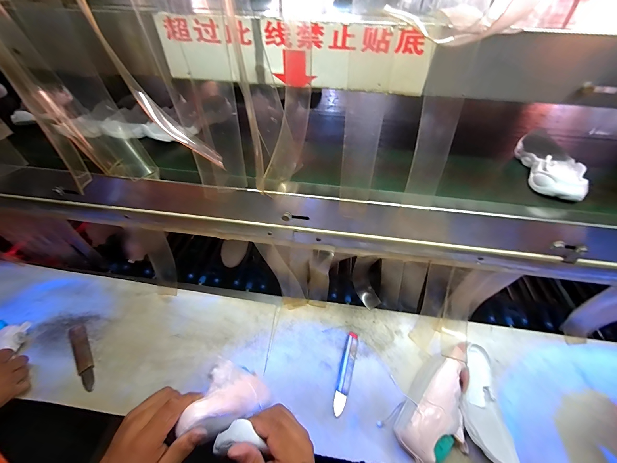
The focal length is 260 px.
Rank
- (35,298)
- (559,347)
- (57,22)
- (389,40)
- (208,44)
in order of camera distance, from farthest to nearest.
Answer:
(35,298) → (559,347) → (57,22) → (208,44) → (389,40)

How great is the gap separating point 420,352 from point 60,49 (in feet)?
3.123

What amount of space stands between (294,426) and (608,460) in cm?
57.2

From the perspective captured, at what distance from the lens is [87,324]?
2.046ft

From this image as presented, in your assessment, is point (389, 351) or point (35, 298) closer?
point (389, 351)

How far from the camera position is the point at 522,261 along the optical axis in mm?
491

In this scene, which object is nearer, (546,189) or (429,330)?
(546,189)

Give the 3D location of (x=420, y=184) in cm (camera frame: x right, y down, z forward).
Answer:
(16.9, -7.1, 39.8)

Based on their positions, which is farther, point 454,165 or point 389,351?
point 389,351

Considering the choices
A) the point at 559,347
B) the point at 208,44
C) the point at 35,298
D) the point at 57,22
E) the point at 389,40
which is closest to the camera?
the point at 389,40

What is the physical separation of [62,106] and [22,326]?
22.66 inches

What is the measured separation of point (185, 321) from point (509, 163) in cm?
79.7

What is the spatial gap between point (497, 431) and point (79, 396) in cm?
78.7

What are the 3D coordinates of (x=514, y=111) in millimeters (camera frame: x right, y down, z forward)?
(783, -457, 1004)

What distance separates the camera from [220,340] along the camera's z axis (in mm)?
601

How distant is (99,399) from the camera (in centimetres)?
52.2

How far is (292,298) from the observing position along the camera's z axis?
678 millimetres

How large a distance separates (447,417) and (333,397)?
20.3 centimetres

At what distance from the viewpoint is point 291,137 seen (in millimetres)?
420

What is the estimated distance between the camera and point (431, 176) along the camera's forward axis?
1.252 ft

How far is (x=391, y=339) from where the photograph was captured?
60.9 cm

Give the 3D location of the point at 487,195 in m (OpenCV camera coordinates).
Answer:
(0.310, -0.063, 0.457)

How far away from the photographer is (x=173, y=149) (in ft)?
1.938
